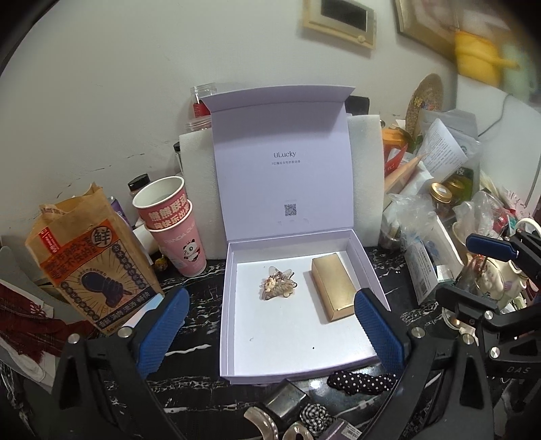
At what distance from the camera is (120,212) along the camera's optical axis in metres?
0.38

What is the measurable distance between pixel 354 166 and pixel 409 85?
1.867 ft

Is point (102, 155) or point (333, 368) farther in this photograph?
point (102, 155)

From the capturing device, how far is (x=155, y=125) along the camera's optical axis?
0.40 m

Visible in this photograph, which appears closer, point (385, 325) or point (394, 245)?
point (385, 325)

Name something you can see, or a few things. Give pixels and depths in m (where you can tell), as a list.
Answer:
- gold rectangular box [333, 288]: 0.284 m
- brown paper bag [85, 257]
- small shell-like hair clip [276, 287]: 0.312 m
- open lilac gift box [228, 315]: 0.276 m
- polka-dot scrunchie [362, 381]: 0.190 m

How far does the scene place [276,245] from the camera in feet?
1.19

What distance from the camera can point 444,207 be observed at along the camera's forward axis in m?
0.33

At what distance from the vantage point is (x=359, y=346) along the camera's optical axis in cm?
24.5

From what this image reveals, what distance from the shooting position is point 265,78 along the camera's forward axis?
1.343ft

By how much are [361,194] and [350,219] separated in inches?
1.91

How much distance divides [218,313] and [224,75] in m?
0.50

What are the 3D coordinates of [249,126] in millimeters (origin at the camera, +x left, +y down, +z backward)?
(32, -162, -300)

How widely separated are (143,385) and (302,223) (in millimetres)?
323

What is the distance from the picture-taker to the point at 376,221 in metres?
0.35

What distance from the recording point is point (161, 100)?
14.60 inches

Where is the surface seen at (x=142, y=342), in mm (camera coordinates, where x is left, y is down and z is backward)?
(49, 44, -60)
